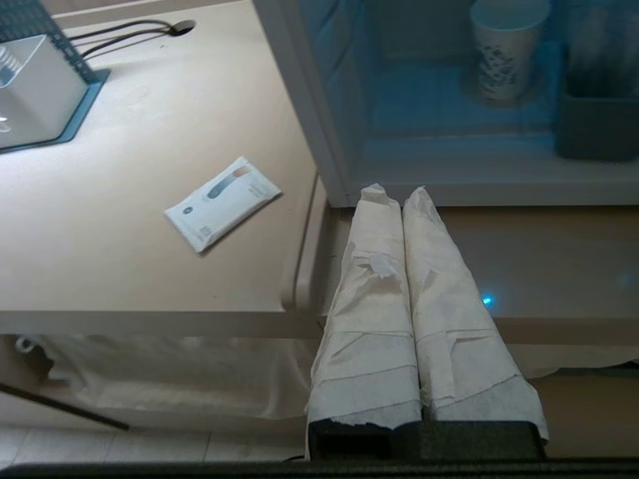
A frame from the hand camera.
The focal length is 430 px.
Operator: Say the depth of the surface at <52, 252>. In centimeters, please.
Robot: 59.2
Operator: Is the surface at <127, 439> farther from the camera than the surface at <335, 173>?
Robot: Yep.
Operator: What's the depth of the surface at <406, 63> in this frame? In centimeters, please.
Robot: 52.9
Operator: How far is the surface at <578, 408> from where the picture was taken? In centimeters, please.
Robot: 74.3
